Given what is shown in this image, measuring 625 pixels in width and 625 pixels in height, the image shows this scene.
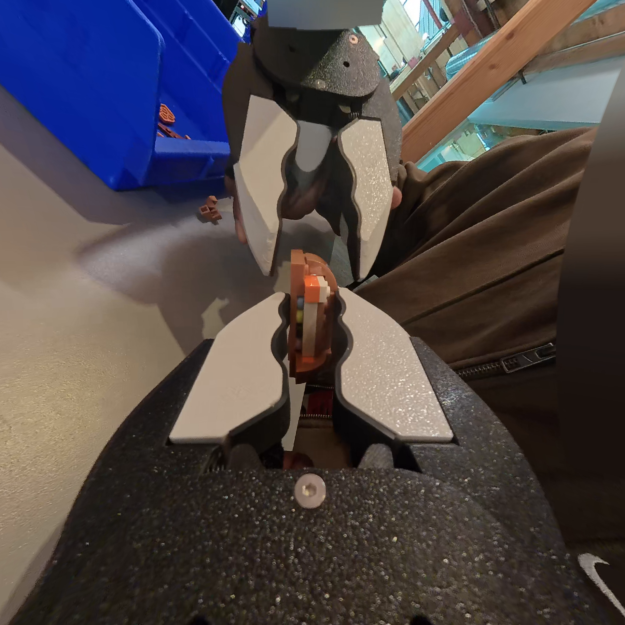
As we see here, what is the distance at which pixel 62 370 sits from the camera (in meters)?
0.12

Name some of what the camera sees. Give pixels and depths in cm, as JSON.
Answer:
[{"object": "grey table", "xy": [67, 338], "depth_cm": 12.4}]

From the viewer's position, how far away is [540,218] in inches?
8.72

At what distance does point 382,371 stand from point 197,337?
0.14 meters

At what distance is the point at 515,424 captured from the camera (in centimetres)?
17.4

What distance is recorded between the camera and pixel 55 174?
0.532 feet

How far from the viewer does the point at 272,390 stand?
2.94 inches

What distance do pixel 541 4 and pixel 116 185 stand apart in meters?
1.94

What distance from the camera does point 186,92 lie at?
0.31m

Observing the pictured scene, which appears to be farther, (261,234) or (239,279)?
(239,279)

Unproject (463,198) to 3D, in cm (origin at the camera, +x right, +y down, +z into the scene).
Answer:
(17.5, -13.3, 30.4)

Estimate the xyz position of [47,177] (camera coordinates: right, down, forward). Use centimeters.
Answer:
(-15.9, -8.1, 15.7)

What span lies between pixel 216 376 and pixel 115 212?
0.558ft

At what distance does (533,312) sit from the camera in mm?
190

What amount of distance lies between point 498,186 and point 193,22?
368mm

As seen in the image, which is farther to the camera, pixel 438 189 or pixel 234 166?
pixel 438 189

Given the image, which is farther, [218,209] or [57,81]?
[218,209]

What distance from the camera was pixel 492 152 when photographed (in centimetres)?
28.9
